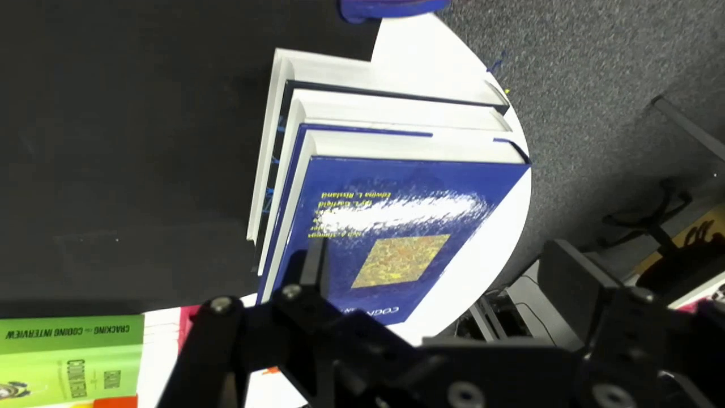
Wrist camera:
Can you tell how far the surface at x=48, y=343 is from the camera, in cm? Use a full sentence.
The surface at x=48, y=343 has a depth from the camera of 45.5 cm.
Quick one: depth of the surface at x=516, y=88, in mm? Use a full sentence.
From the lens, the surface at x=516, y=88 is about 1269 mm away.
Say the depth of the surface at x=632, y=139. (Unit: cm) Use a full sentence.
The camera is separated from the surface at x=632, y=139 by 161.8 cm.
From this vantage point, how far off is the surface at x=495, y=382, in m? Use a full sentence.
The distance between the lens and the surface at x=495, y=382 is 0.084 m.
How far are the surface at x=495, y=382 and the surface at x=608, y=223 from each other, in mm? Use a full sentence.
The vector from the surface at x=495, y=382 to the surface at x=608, y=223 has a length of 2336 mm.
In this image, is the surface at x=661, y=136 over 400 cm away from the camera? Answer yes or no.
no
